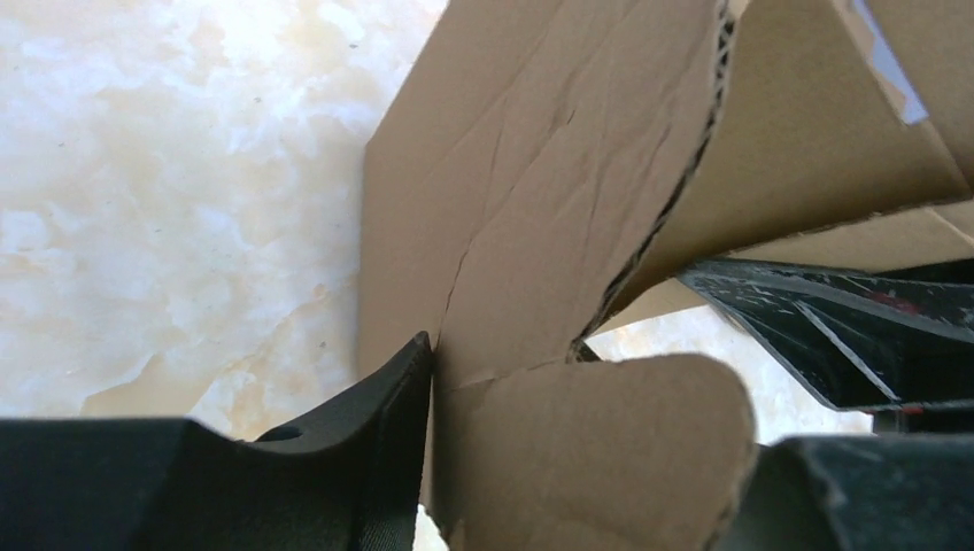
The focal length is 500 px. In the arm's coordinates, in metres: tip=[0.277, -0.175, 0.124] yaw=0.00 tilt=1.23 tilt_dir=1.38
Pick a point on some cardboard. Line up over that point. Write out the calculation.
Cardboard: pixel (559, 183)
Where the gripper would land: (389, 375)
Offset right in the image: about -0.018 m (measured parallel to the ground, though from here the point appears right of the landing spot)
Offset up in the image: about 0.019 m
Image right, in the arm's axes = (cos(yaw), sin(yaw)) = (cos(0.00), sin(0.00)) = (1.000, 0.000)
Image up, in the arm's axes = (-sin(yaw), cos(yaw)) = (0.000, 1.000)
Move = offset right * image right + offset up * image up = -0.018 * (1.000, 0.000) + 0.019 * (0.000, 1.000) = (-0.018, 0.019) m
New position = tip + move = (0.277, -0.175) + (-0.018, 0.019) = (0.259, -0.156) m
Length of the move = sqrt((-0.018)^2 + 0.019^2) = 0.026 m
Lined up before the move (within 0.02 m)? 0.026 >= 0.02, so no
